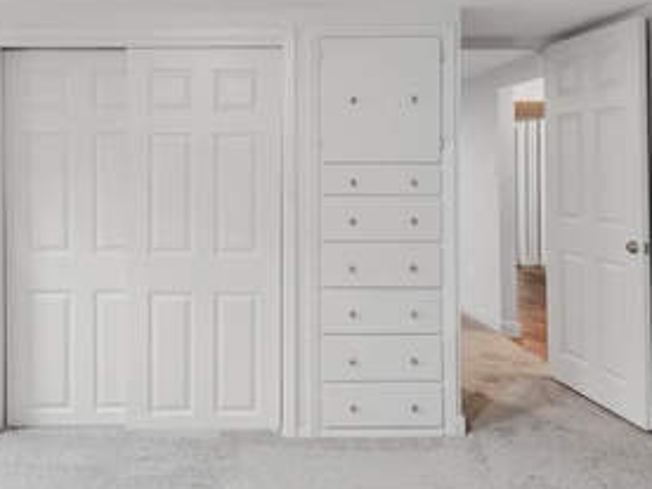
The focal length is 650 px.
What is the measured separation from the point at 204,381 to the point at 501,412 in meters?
1.63

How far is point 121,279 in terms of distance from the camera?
133 inches

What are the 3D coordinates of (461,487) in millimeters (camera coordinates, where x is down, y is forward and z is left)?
(997, 2899, -546)

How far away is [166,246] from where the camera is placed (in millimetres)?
3321

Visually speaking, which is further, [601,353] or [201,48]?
[601,353]

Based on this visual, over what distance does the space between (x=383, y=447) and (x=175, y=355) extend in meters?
1.13

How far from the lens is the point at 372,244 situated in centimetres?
336

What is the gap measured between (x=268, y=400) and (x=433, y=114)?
1691 mm

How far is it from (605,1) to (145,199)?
2.47 m

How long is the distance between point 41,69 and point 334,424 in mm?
2368

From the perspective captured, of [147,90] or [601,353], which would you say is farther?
[601,353]

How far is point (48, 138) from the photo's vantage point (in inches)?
129

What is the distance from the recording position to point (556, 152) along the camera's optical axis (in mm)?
4030

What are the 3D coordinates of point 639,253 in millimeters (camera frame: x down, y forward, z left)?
(28, 3417, -1528)

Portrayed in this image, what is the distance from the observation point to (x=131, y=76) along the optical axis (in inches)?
126

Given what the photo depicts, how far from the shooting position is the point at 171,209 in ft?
10.8

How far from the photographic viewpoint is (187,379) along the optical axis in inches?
134

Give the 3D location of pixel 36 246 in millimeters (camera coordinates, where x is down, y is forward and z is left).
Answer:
(7, 3330, 1533)

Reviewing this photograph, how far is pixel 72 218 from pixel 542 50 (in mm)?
2994

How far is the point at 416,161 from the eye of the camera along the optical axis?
3.34m
